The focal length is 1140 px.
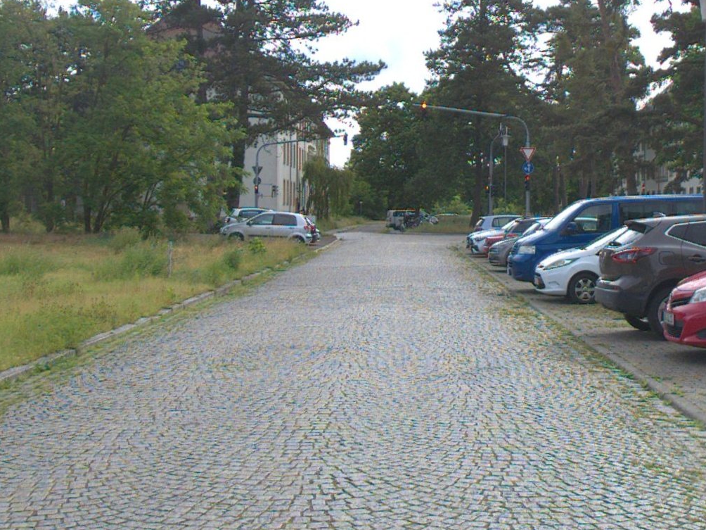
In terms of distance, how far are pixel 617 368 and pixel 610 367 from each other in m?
0.10

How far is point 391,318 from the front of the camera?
16631 millimetres

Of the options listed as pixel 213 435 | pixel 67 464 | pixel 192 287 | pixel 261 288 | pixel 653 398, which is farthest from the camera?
pixel 261 288

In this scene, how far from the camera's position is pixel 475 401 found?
9.43 m

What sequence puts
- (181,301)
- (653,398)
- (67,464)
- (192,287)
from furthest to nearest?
(192,287) > (181,301) > (653,398) > (67,464)

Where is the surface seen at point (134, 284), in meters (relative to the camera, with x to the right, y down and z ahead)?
(-4.10, 0.35, 21.71)

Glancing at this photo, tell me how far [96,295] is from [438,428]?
12509 millimetres

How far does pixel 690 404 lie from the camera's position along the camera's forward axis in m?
9.62

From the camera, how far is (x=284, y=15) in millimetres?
66621

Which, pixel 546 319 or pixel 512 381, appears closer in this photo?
pixel 512 381

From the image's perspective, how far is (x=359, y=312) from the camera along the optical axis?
17736 mm

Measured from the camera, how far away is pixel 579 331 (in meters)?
15.9

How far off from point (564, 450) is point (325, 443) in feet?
5.32

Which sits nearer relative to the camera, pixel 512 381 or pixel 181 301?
pixel 512 381

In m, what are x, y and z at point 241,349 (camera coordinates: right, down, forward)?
(-1.27, 0.92, 13.19)

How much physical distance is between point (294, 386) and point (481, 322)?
261 inches

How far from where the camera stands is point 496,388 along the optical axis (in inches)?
397

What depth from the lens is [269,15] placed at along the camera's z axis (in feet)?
226

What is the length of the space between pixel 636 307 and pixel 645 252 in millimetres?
701

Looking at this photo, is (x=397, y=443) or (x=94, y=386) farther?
(x=94, y=386)

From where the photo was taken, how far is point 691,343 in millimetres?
12335

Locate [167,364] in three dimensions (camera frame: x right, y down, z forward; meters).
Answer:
(-1.92, 0.99, 12.00)

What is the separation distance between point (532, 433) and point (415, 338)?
5.88m
